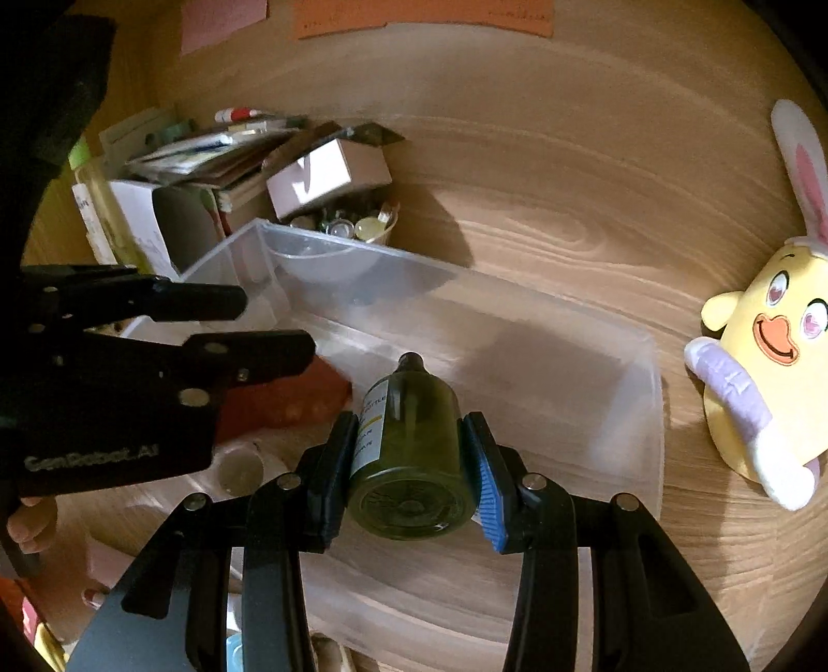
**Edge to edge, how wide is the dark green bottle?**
3.3 centimetres

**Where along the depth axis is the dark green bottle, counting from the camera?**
8.5 centimetres

